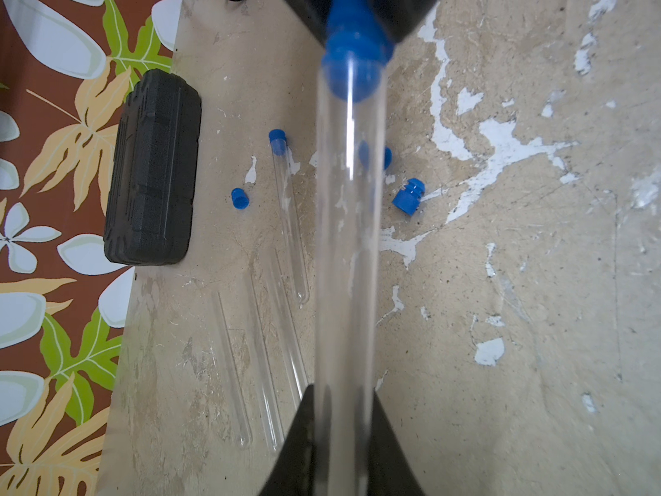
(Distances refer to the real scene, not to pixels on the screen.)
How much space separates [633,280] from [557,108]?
8.7cm

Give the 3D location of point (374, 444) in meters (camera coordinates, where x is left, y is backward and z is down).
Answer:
(-0.011, -0.067, 0.044)

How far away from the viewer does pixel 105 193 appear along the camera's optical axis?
49.5cm

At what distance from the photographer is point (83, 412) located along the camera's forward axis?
49.6 cm

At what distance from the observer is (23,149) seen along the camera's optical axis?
41.9 centimetres

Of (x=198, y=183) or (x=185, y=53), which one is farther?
(x=185, y=53)

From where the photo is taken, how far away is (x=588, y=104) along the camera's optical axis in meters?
0.135

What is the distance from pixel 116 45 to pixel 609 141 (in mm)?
680

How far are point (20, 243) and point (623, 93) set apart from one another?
671 millimetres

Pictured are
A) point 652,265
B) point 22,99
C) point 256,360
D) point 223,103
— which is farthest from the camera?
point 22,99

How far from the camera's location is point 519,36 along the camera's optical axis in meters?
0.158

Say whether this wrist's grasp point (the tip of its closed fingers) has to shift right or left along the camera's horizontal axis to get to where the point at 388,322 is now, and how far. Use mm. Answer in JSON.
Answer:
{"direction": "right", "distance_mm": 37}

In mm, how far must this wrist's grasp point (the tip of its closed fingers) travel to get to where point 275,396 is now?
177

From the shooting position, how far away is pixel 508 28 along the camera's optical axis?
0.162 metres

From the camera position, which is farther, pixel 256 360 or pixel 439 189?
pixel 256 360

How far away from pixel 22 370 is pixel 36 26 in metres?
0.480

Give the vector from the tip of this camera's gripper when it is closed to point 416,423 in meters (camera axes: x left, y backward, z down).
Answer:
(-0.050, -0.074, 0.051)

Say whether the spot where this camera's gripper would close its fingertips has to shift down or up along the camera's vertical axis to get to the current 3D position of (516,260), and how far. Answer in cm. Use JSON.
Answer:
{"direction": "up", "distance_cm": 4.3}

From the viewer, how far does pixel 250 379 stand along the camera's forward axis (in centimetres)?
27.4

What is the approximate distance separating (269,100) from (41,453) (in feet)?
2.047

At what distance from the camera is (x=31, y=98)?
421 millimetres

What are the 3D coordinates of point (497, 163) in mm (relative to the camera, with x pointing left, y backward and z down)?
(-97, -158, -46)

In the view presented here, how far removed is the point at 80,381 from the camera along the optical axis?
1.608 feet

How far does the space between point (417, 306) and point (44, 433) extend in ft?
2.078

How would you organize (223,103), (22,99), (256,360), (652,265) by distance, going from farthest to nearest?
(22,99)
(223,103)
(256,360)
(652,265)

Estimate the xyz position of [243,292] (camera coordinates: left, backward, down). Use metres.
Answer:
(0.091, -0.297, 0.044)

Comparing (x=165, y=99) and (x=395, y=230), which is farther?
(x=165, y=99)
